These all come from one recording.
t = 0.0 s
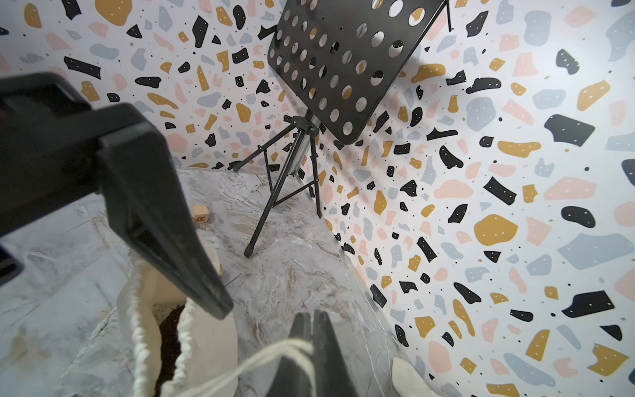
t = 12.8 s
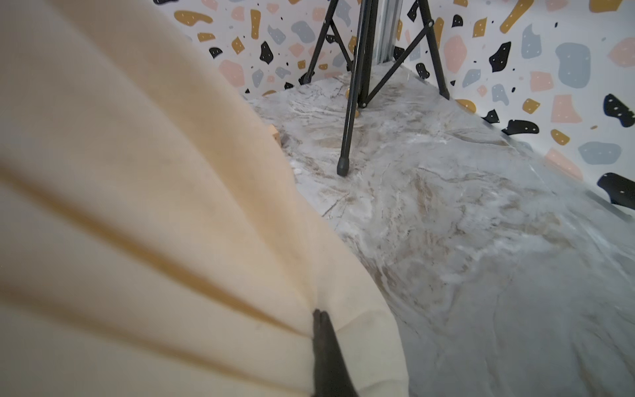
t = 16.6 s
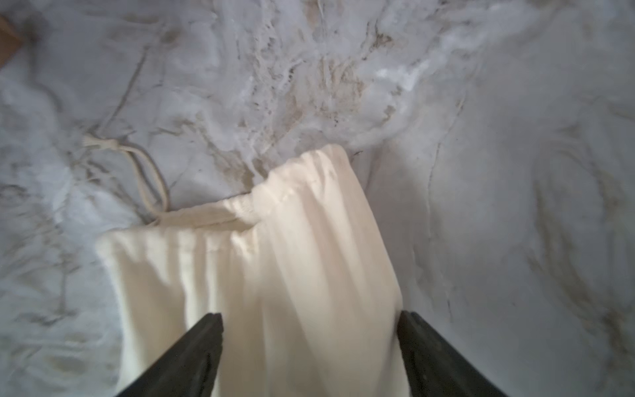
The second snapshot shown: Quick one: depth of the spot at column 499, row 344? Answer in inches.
The spot at column 499, row 344 sits about 8.1 inches away.
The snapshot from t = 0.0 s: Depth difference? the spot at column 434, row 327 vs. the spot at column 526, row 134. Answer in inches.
by 4.3 inches
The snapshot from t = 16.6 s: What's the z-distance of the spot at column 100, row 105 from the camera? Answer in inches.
Roughly 5.9 inches.
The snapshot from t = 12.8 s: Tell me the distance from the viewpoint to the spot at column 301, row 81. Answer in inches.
It's about 23.4 inches away.
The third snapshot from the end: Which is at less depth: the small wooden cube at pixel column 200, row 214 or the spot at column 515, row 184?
The spot at column 515, row 184 is closest.
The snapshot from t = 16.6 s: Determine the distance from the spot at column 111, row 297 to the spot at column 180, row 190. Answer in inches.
About 3.0 inches, straight-line.
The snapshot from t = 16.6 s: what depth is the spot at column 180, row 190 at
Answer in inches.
Roughly 5.6 inches from the viewpoint.
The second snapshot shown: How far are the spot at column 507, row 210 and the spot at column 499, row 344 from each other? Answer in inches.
Around 6.3 inches, point to point.
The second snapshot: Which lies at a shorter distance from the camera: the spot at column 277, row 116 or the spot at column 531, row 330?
The spot at column 531, row 330.
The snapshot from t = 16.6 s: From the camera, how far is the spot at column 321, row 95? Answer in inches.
The depth is 5.5 inches.
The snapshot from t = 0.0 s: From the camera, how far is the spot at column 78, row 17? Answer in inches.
About 16.3 inches.
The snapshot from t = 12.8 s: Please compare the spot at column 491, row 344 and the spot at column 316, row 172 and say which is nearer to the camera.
The spot at column 491, row 344, by the look of it.
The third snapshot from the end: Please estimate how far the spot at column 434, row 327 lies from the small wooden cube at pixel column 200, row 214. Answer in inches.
23.0 inches or so.
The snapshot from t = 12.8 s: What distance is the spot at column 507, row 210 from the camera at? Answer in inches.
Roughly 11.3 inches.
